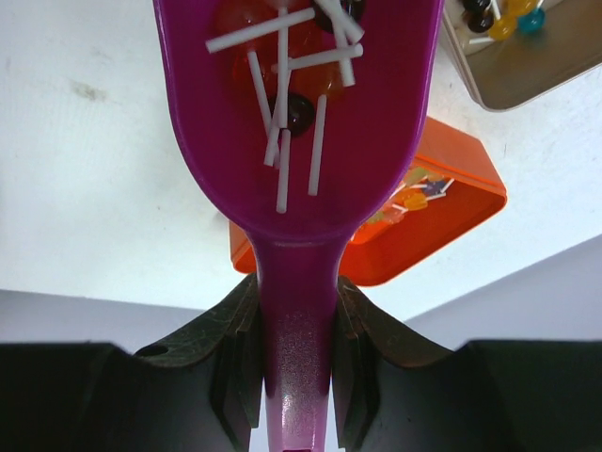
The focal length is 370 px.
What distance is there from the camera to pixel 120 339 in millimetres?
527

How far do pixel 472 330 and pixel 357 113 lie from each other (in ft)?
2.230

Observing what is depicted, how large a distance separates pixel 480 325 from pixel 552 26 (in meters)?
0.553

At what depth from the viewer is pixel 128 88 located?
23.4 cm

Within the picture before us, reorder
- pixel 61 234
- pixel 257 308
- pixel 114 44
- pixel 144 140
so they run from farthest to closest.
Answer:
pixel 61 234 → pixel 144 140 → pixel 114 44 → pixel 257 308

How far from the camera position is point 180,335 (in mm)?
81

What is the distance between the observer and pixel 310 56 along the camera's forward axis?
8.4 centimetres

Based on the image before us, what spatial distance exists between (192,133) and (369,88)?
0.139ft

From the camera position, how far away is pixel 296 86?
8.8 centimetres

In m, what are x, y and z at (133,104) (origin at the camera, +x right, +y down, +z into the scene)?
(-0.110, -0.080, 0.245)

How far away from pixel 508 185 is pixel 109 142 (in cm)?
38.0

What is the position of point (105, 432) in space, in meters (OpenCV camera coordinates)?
(-0.018, 0.019, 0.033)

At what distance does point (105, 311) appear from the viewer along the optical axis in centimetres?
53.2

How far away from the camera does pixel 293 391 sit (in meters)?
0.113

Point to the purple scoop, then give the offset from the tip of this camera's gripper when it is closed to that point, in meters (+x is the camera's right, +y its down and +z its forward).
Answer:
(297, 218), offset (0.003, -0.020, -0.059)

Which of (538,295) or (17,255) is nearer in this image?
(17,255)

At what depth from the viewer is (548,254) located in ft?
1.859

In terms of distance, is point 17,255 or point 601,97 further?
point 17,255
